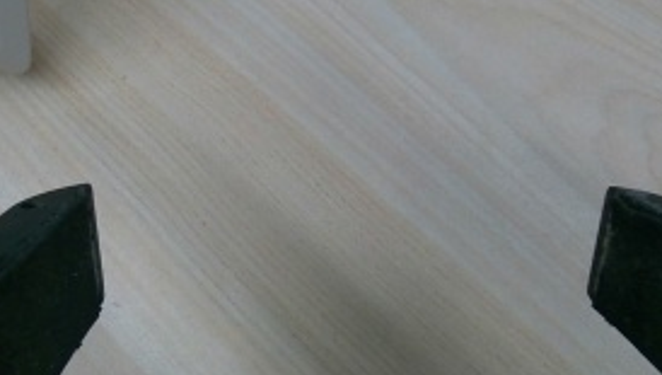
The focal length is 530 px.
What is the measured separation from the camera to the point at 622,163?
0.154 meters

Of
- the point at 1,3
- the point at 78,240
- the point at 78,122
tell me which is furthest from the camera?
the point at 78,122

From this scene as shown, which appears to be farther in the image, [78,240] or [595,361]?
[595,361]

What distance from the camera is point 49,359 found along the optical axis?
7.3cm

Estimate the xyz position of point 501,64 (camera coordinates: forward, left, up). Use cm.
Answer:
(16.1, -5.1, 3.7)

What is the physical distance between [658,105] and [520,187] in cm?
4.8

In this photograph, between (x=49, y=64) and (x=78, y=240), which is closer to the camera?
(x=78, y=240)

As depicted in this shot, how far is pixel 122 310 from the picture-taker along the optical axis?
146mm

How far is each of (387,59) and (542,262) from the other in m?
0.073

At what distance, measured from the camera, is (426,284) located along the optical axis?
0.147 metres

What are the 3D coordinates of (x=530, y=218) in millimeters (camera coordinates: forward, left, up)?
(151, -56, -9)

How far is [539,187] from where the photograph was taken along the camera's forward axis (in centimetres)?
15.2

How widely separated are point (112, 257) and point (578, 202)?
13.4cm

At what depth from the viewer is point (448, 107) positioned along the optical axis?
0.158m

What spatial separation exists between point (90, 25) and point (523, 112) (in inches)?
5.47

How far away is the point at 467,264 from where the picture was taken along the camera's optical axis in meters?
0.148

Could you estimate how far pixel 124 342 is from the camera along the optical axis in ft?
0.473

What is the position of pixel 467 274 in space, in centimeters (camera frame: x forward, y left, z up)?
(14.7, -3.7, -2.4)

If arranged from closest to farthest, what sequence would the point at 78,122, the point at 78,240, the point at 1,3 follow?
1. the point at 78,240
2. the point at 1,3
3. the point at 78,122

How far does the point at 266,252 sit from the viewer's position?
5.87 inches

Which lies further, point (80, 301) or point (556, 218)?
point (556, 218)

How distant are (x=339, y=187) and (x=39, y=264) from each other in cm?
9.4
